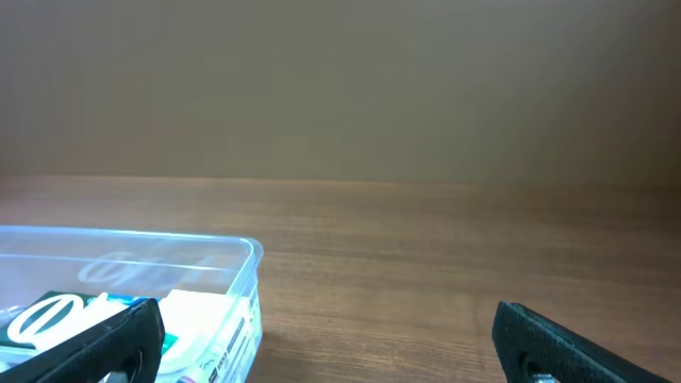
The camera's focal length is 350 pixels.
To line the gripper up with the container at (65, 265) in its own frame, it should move 26.0 centimeters to the left and 12.9 centimeters down.
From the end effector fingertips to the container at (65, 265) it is 34.8 centimeters.
